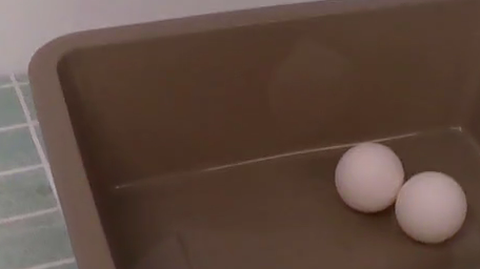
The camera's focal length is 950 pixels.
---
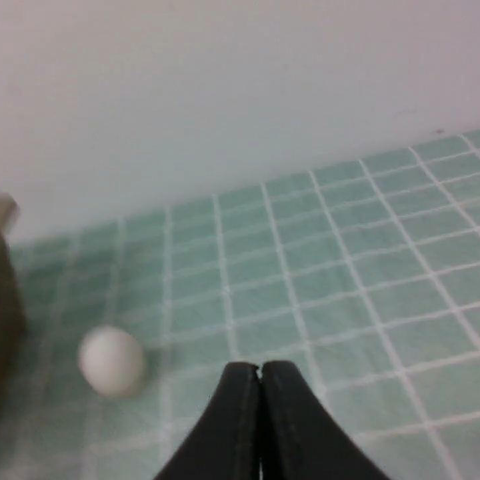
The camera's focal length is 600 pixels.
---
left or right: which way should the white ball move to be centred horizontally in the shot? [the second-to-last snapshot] left
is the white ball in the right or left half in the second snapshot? left
